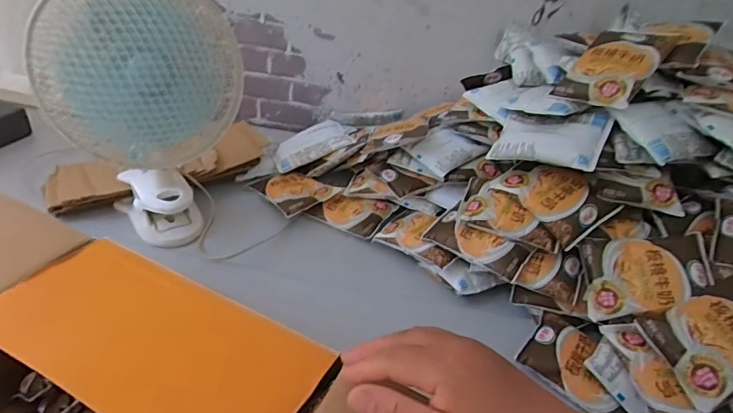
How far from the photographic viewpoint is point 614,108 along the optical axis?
1.849 ft

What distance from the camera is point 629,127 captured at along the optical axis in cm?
55.9

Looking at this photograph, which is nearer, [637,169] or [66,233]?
[66,233]

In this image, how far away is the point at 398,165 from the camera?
0.711m

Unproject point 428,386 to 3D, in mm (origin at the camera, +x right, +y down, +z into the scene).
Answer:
(37, 109, 289)

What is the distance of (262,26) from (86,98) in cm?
44.2

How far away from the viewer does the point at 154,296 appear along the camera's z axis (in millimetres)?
432

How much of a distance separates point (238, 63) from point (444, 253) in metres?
0.347

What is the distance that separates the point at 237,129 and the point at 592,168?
54.7 cm

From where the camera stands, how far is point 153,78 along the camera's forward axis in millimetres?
495

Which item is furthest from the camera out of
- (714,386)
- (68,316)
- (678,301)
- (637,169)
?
(637,169)

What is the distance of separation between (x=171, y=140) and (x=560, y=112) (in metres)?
0.463

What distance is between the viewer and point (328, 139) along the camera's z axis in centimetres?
78.1

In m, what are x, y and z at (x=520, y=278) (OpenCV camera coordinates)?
(0.186, 0.087, 0.577)

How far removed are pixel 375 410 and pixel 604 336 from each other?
335 mm

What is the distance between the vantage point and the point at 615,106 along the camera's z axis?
55.5 centimetres

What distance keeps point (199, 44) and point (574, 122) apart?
1.490ft

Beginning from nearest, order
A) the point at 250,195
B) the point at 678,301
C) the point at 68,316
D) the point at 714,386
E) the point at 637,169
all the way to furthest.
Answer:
1. the point at 68,316
2. the point at 714,386
3. the point at 678,301
4. the point at 637,169
5. the point at 250,195

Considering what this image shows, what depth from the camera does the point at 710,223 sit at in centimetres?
56.3

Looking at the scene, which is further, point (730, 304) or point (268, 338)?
point (730, 304)

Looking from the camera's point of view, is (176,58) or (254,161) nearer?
(176,58)

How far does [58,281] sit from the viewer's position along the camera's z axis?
1.350 feet

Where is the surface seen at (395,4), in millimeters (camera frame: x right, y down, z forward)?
(48, -339, 805)
